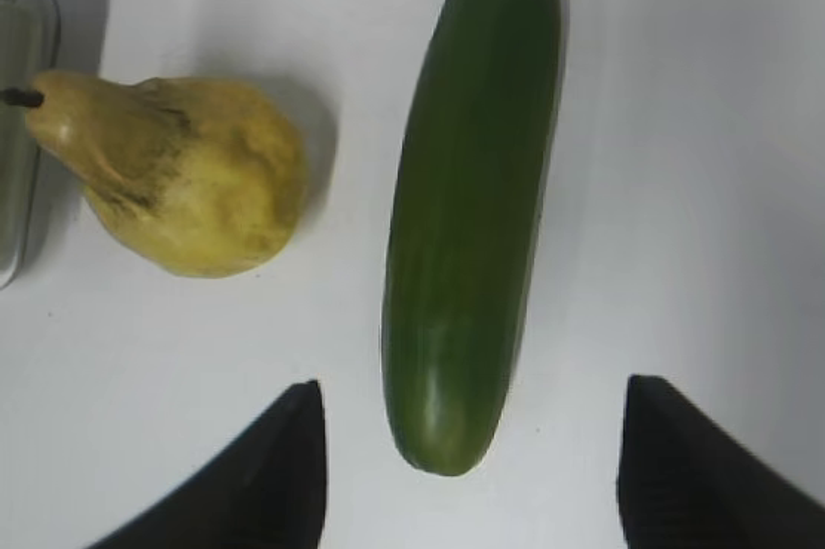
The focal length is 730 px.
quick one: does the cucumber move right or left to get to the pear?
left
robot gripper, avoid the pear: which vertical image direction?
down
